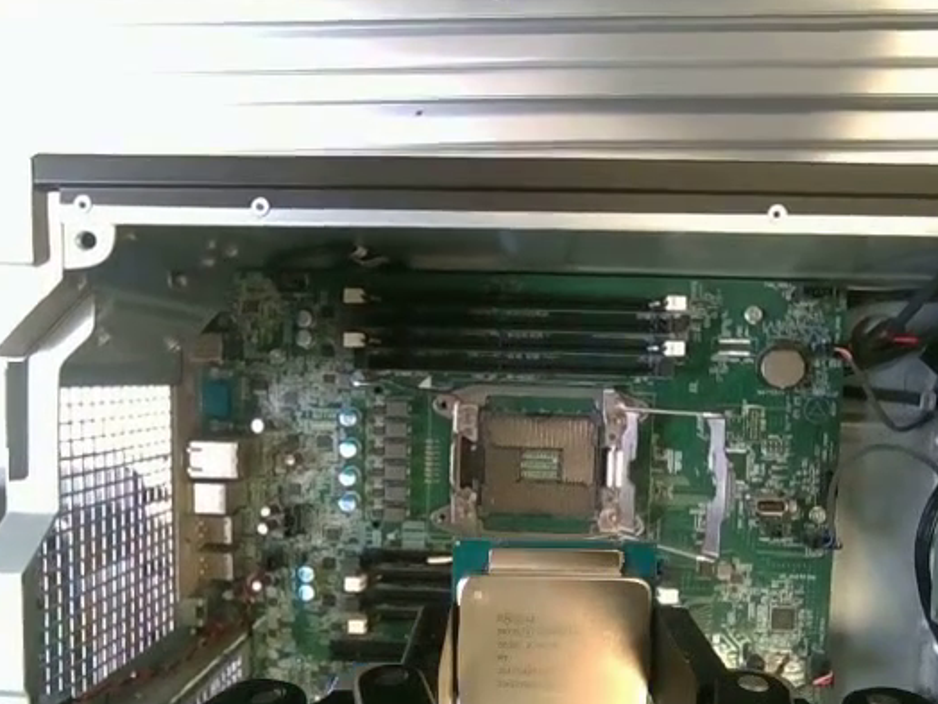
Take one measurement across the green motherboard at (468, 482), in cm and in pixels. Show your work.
Actual size ≈ 28.7 cm
Endpoints: (238, 482), (827, 482)
Size in the image = 827 - 238 = 589 px
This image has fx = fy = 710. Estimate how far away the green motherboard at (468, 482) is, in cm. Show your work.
Depth = focal length × actual size / size in the image = 710 × 28.7 / 589 = 34.6 cm
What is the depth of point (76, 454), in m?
0.237
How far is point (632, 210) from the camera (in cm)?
18.7
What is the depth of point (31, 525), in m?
0.213
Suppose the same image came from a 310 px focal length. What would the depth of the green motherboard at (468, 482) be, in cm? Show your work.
Depth = focal length × actual size / size in the image = 310 × 28.7 / 589 = 15.1 cm
